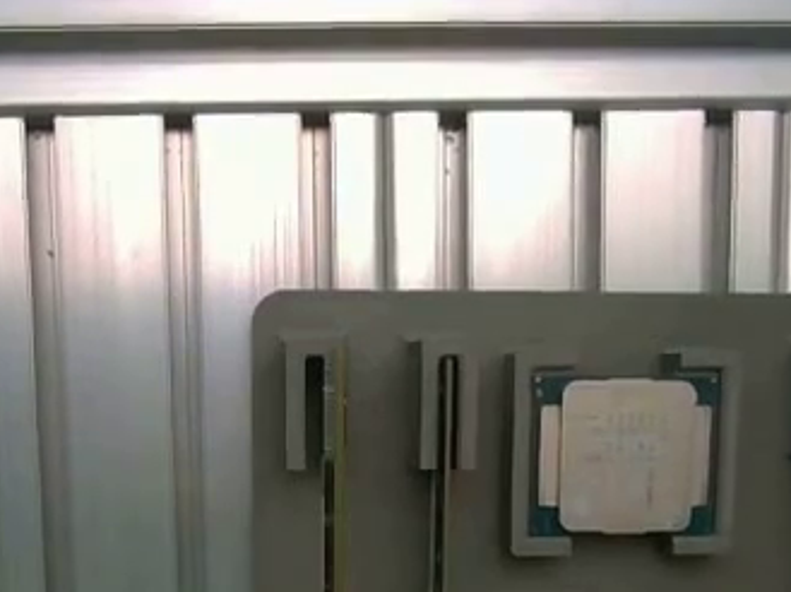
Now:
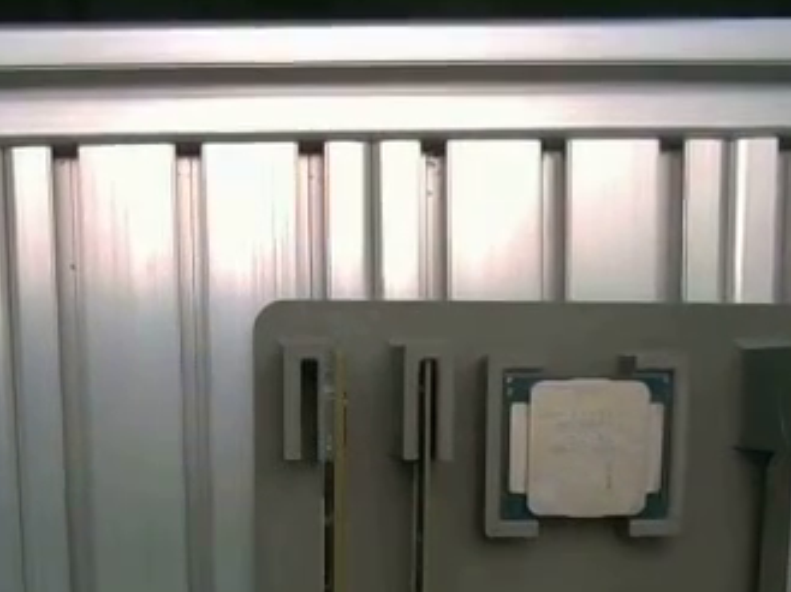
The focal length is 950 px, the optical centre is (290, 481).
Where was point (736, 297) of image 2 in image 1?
[790, 287]
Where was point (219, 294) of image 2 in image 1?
[213, 283]
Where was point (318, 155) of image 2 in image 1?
[323, 128]
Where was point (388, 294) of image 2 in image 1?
[402, 284]
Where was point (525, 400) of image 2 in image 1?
[556, 402]
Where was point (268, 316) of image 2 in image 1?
[267, 307]
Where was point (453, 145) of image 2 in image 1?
[474, 117]
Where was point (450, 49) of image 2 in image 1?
[472, 9]
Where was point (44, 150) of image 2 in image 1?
[16, 122]
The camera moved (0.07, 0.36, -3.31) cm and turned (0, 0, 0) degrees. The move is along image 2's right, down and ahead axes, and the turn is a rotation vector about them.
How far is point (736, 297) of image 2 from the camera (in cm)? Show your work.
Same point in image 1: (790, 287)
Lens distortion: small
Corrected for the turn = (790, 287) rotated by (0, 0, 0) degrees = (790, 287)
Disparity in x = 790 − 736 = 54 px
Pixels from centre = 790 − 290 = 500 px
Depth = (focal length × move right − pixels from centre × move ahead) ÷ disparity = (950 × 0.07 − 500 × (-3.31)) ÷ 54 = (66.5 − (-1655)) ÷ 54 = 1721.5 ÷ 54 = 31.9 cm
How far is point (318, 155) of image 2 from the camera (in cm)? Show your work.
Same point in image 1: (323, 128)
Lens distortion: small
Corrected for the turn = (323, 128) rotated by (0, 0, 0) degrees = (323, 128)
Disparity in y = 128 − 155 = -27 px
Pixels from centre = 128 − 481 = -353 px
Depth = (focal length × move down − pixels from centre × move ahead) ÷ disparity = (950 × 0.36 − (-353) × (-3.31)) ÷ (-27) = (342 − 1168.43) ÷ (-27) = -826.43 ÷ (-27) = 30.6 cm
